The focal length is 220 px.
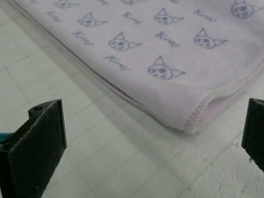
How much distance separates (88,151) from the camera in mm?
160

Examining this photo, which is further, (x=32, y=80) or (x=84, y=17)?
(x=84, y=17)

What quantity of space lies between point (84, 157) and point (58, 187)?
2.5cm

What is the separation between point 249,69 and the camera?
0.191m

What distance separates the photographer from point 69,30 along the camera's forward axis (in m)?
0.229

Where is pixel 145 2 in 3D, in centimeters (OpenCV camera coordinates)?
(1.5, -11.1, 25.7)

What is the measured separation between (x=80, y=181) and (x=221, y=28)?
0.629 feet

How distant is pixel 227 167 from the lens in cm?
14.8

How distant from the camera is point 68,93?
7.66 inches

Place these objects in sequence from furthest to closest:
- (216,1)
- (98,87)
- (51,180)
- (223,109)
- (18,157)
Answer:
1. (216,1)
2. (98,87)
3. (223,109)
4. (51,180)
5. (18,157)

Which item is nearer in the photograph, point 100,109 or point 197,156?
point 197,156

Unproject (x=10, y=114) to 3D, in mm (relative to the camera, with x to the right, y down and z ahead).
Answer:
(-101, 13, 184)

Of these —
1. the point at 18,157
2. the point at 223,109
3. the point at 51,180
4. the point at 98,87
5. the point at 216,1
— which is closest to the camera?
the point at 18,157

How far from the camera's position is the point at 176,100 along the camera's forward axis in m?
0.155

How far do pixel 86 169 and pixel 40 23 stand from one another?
0.187 m

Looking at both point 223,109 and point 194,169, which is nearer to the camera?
point 194,169

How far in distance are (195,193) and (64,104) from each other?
122 millimetres

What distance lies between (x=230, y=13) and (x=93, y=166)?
0.647 feet

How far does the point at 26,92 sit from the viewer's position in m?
0.198

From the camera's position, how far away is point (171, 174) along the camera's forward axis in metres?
0.146

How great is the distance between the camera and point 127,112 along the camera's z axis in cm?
17.9

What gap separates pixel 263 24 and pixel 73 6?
20.1 cm

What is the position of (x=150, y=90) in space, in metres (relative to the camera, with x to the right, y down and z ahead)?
(0.014, -0.006, 0.168)
